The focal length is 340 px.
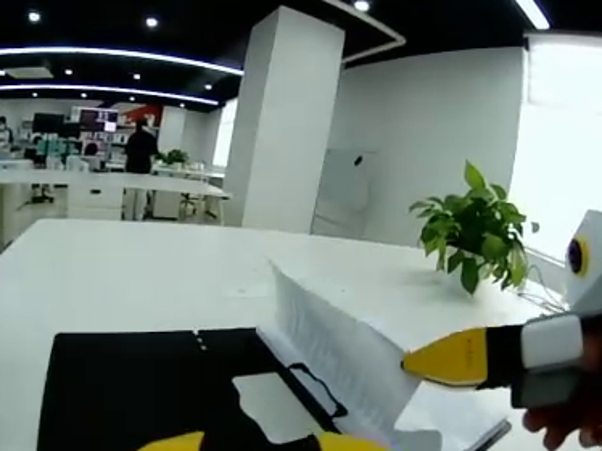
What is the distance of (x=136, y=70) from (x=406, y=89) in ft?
16.29

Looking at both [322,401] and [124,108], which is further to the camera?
[124,108]

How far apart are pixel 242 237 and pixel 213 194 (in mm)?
1544

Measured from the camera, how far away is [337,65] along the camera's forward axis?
3100 mm

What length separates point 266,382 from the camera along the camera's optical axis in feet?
1.09

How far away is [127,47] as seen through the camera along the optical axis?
4.07 metres

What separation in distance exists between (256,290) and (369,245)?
91.3 centimetres

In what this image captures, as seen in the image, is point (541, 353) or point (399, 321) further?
point (399, 321)

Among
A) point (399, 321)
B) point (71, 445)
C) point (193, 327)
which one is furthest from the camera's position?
point (399, 321)

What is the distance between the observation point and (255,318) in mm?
494

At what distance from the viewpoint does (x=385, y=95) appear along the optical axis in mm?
3570

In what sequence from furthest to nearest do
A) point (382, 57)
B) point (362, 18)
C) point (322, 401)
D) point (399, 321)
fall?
point (382, 57)
point (362, 18)
point (399, 321)
point (322, 401)

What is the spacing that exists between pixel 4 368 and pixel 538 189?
2853 mm

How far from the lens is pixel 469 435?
27.3 cm

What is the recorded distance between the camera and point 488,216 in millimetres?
880

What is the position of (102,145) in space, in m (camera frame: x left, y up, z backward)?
(2.837, 1.281, -4.272)

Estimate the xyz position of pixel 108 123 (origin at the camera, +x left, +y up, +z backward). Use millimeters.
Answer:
(2791, 1650, -4347)

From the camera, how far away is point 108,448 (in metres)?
0.19

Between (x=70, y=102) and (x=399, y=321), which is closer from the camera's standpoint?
(x=399, y=321)

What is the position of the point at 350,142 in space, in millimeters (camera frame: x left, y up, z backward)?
(-588, 988, -3916)

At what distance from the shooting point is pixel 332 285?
0.74 meters

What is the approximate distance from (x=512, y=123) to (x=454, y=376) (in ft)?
9.45

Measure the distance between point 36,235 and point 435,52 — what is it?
3.62 meters
